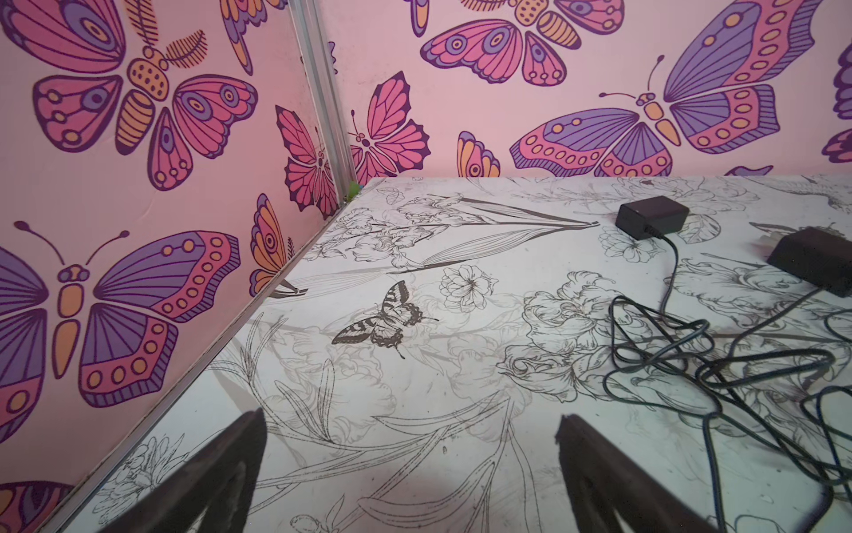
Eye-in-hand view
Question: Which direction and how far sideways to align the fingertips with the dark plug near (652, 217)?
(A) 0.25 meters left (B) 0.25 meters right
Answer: (B)

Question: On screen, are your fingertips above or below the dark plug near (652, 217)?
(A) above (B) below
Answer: (B)

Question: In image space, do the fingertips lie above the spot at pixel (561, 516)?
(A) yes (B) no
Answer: (A)

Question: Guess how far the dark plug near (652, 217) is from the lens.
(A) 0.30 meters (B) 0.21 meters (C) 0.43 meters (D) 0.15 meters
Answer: (A)

